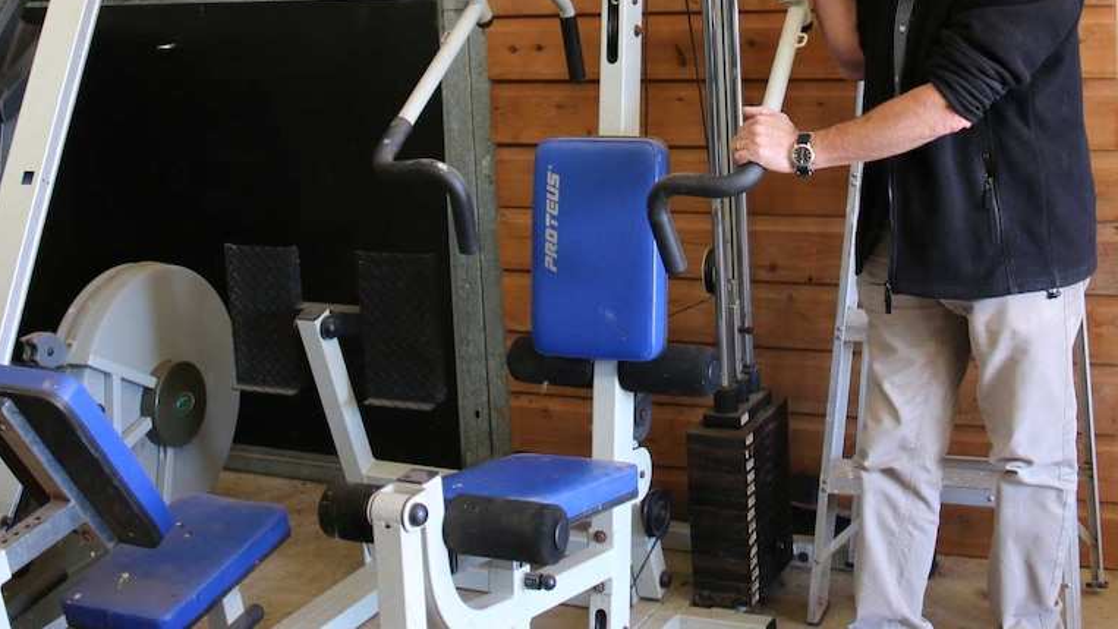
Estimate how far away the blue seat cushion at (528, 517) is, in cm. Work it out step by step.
Opposite edges: (443, 495), (638, 495)
Real size ≈ 33.3 cm
Size in the image = 638 - 443 = 195 px
Focal length ≈ 1460 px
Distance = focal length × real size / size in the image = 1460 × 33.3 / 195 = 249.3 cm
